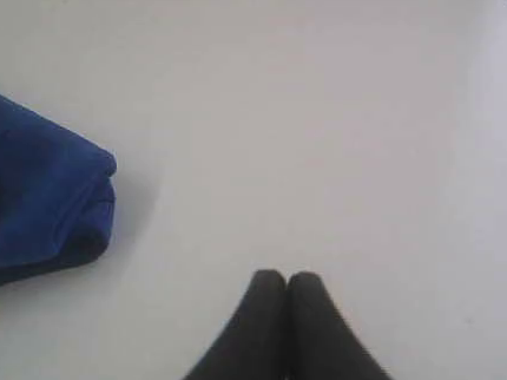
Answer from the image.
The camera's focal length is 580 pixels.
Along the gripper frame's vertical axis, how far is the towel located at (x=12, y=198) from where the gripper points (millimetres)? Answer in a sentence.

In the end effector's frame, the vertical correction needed to align with the towel located at (x=12, y=198) is 55 millimetres down.

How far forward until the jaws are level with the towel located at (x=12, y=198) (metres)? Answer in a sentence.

The gripper's remaining advance to be level with the towel located at (x=12, y=198) is 0.18 metres.

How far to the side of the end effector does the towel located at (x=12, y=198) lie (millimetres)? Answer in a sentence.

The left-right offset of the towel located at (x=12, y=198) with respect to the end effector is 142 millimetres left.

